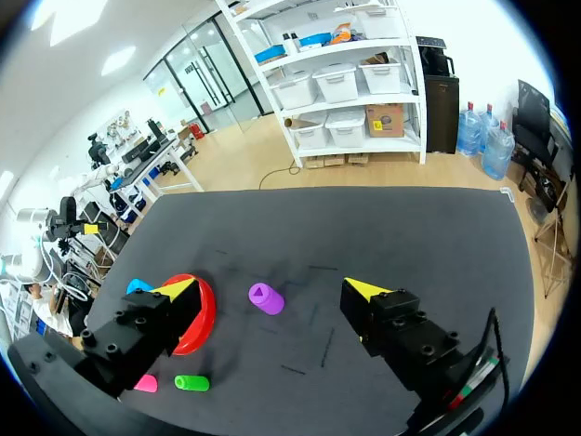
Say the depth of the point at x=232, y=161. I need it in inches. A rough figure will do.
approximately 95 in
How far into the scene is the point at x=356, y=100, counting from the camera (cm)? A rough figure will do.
approximately 110 cm
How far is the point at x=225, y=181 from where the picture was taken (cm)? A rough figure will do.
approximately 212 cm
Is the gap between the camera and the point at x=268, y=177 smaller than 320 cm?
yep
